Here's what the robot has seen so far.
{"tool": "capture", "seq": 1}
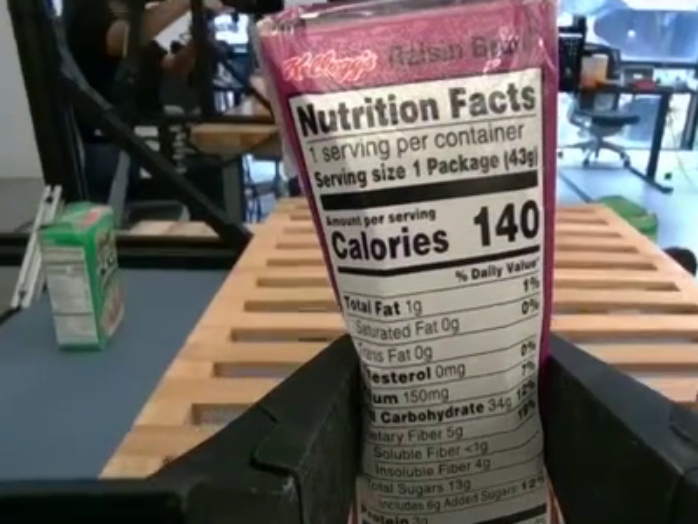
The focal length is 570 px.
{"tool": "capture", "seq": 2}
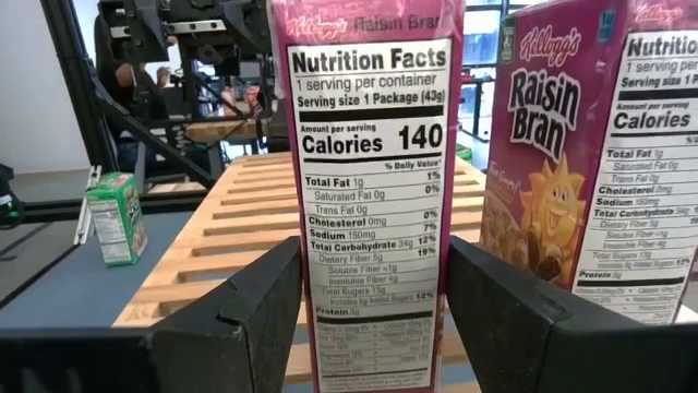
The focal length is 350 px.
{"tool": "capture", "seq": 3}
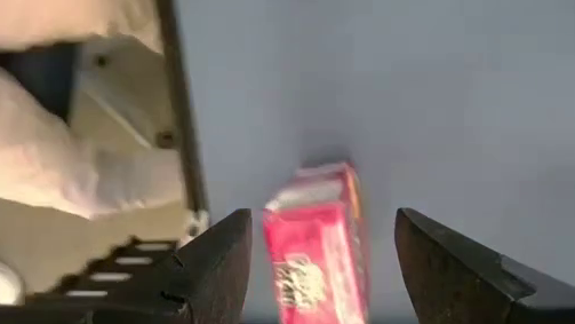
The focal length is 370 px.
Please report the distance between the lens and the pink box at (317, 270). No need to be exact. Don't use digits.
seventeen centimetres
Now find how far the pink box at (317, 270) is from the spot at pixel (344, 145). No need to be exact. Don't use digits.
thirteen centimetres
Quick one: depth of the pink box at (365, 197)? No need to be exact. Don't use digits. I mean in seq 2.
nine centimetres
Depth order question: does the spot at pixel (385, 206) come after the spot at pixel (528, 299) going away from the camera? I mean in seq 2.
yes
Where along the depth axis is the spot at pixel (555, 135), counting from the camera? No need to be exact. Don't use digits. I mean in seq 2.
twelve centimetres
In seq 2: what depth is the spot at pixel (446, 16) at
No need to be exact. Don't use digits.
seven centimetres
